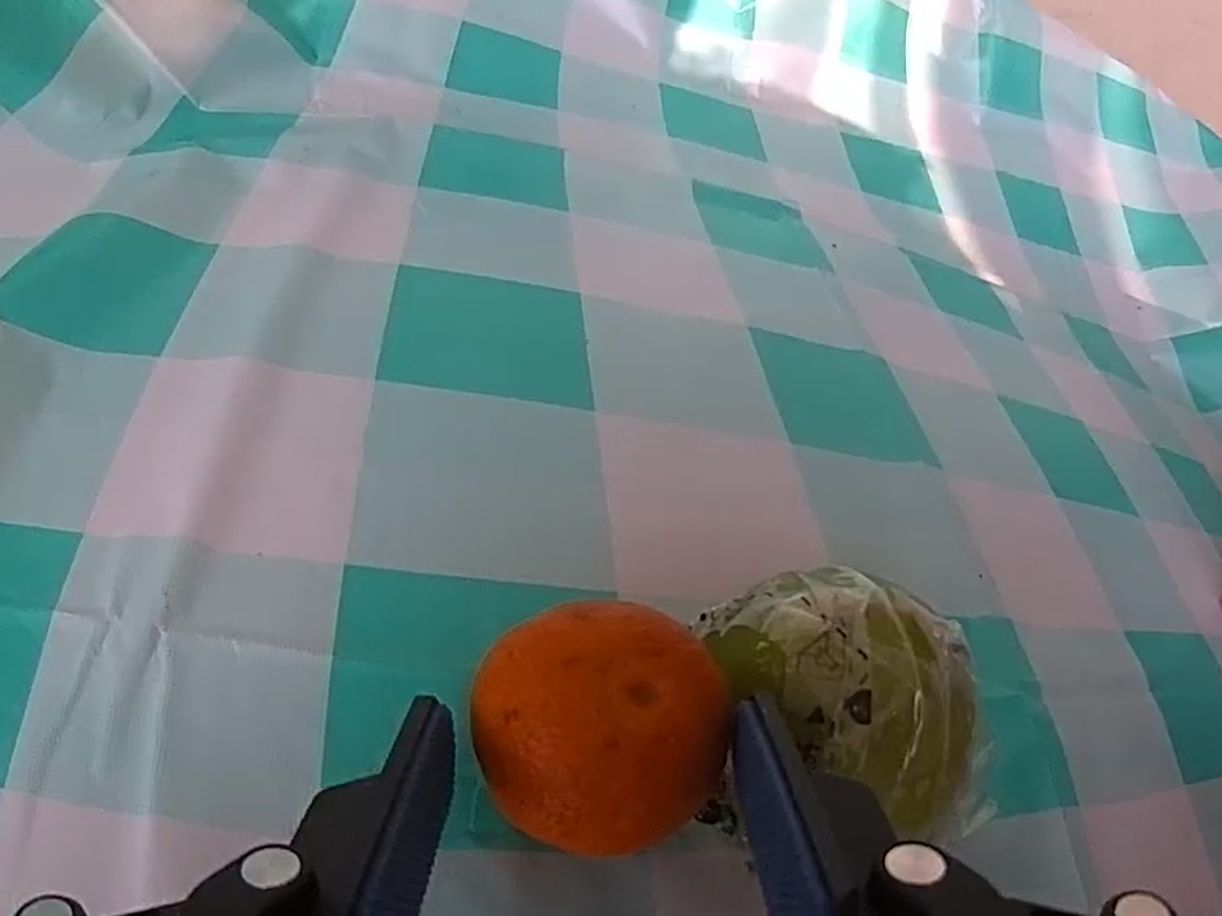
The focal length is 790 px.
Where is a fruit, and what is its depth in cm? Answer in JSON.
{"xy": [596, 701], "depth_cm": 11.0}
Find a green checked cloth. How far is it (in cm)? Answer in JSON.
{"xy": [169, 257], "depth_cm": 19.8}
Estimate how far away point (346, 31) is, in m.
0.323
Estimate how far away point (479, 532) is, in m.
0.167
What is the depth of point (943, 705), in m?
0.126
